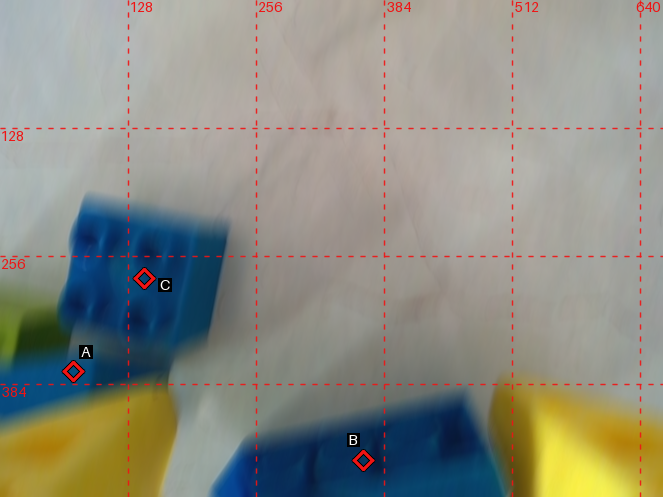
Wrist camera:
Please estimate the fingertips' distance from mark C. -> about 0.053m
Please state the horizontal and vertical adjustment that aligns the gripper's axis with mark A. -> left: 0.060m; up: 0.007m
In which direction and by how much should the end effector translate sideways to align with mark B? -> right: 0.006m
